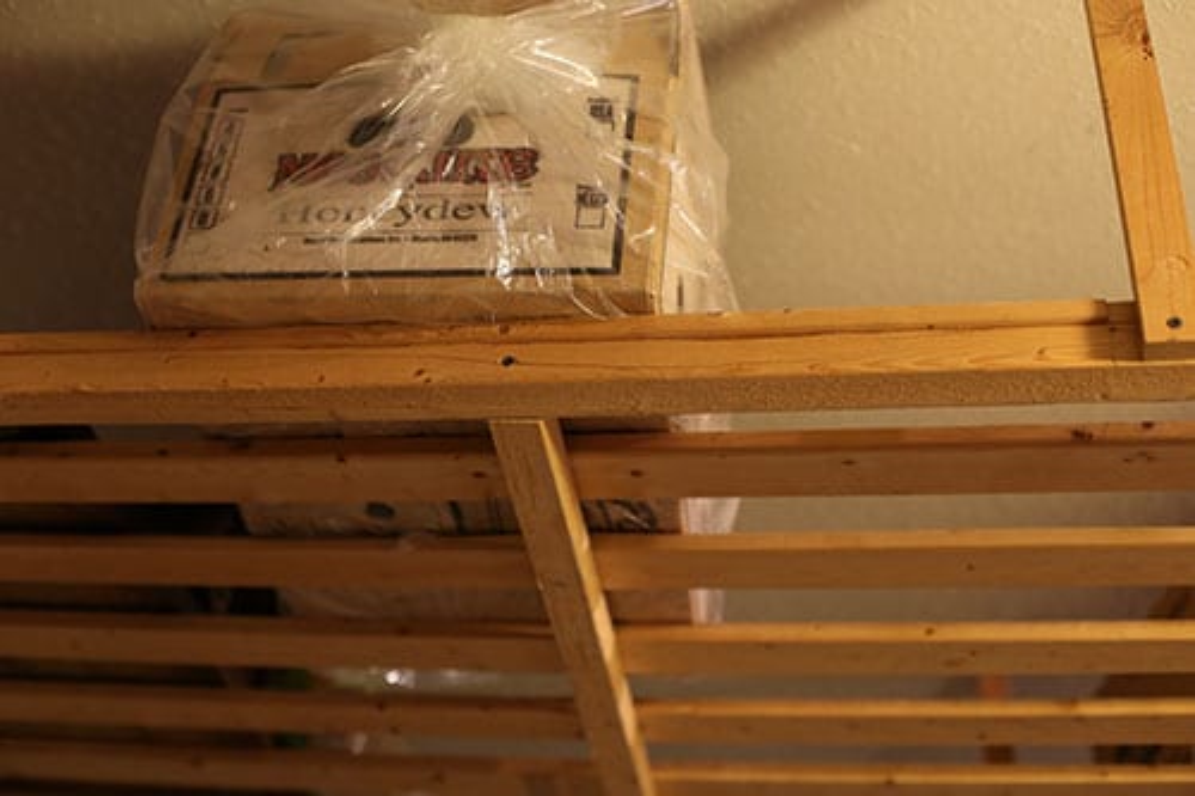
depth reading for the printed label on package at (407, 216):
1.4 meters.
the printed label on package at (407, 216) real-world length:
0.3 meters.
